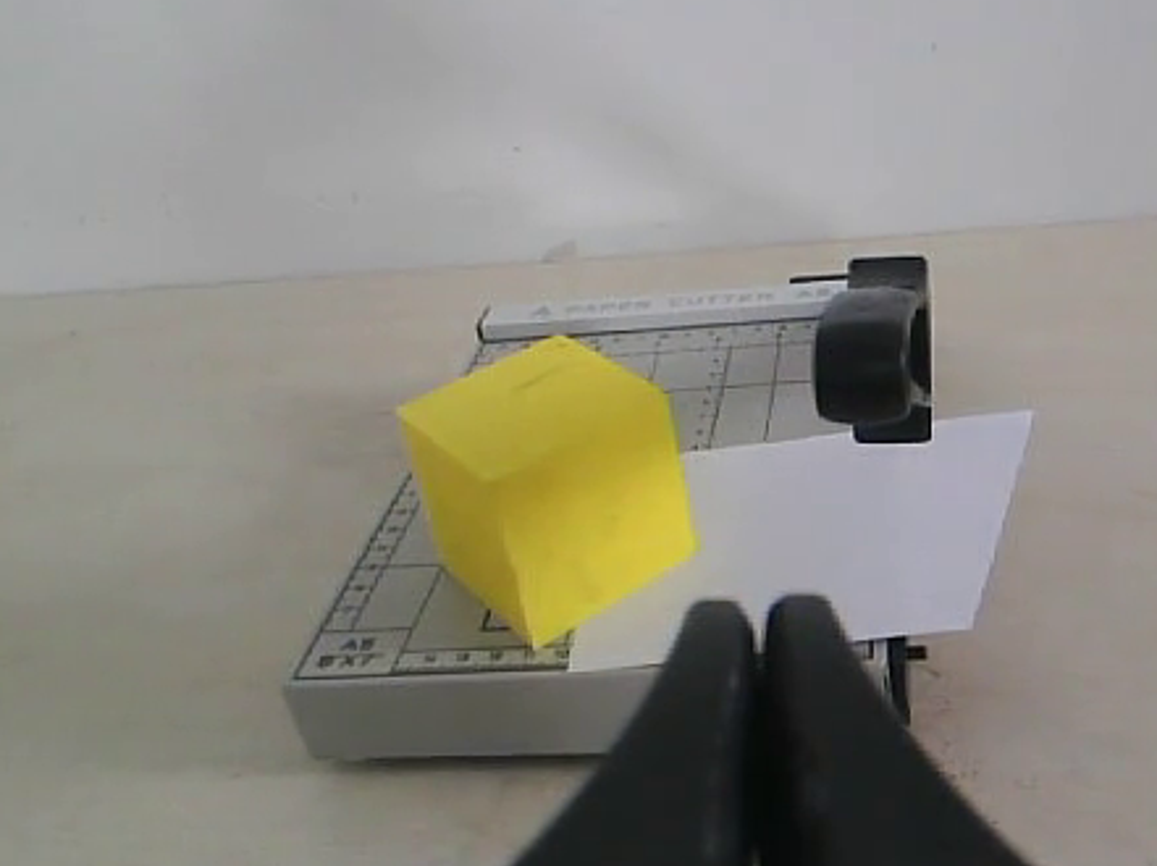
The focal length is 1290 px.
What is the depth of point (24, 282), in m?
0.779
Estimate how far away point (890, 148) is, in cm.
67.0
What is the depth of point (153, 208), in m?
0.742
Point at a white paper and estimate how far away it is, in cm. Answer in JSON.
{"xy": [859, 518], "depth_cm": 41.6}
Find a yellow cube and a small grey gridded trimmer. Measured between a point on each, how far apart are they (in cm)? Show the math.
Yellow cube: at (549, 484), depth ≈ 36.3 cm
Small grey gridded trimmer: at (402, 610), depth ≈ 40.8 cm
Difference across the image ≈ 6.9 cm
Depth difference = 40.8 − 36.3 = 4.5 cm
Straight-line distance = √(difference across the image² + depth difference²) = √(6.9² + 4.5²) = 8.2 cm
